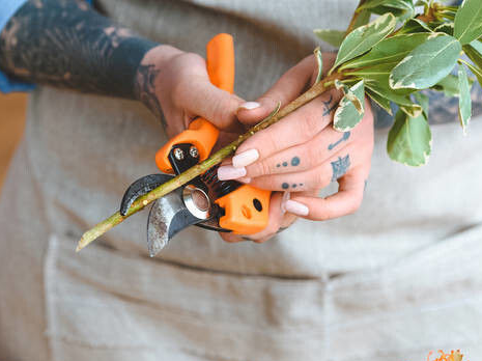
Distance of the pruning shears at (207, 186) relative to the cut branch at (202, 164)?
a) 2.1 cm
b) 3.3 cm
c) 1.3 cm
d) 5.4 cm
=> b
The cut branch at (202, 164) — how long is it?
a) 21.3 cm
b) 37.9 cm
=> a
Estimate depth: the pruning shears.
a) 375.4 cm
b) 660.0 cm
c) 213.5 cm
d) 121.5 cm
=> d
